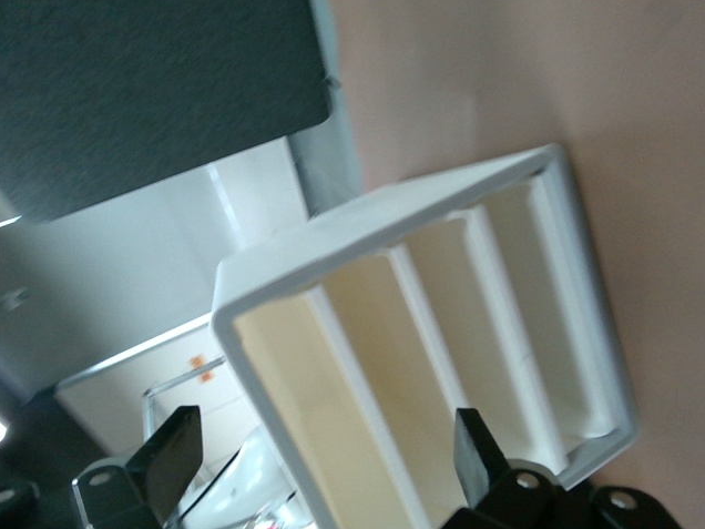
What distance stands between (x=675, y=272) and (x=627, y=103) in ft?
0.394

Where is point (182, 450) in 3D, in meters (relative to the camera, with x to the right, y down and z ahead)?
(-0.054, 0.059, 0.135)

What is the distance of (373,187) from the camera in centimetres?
75.9

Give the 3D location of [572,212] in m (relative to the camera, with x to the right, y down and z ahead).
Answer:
(0.178, -0.042, 0.345)

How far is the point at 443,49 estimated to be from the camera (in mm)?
427

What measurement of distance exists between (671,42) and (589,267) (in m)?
0.173

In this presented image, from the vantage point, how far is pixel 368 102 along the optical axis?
0.633m

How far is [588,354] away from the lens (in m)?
0.376

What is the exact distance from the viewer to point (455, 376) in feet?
1.106

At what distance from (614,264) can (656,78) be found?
14.3 cm

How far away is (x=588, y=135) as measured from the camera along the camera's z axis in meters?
0.316

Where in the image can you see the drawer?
(319, 420)

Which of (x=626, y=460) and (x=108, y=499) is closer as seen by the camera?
(x=108, y=499)

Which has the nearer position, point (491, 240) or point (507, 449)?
point (491, 240)

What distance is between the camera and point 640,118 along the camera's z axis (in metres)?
0.275

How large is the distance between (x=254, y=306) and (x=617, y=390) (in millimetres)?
331

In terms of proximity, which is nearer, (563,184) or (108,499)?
(108,499)

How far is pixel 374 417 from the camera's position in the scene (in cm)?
31.9
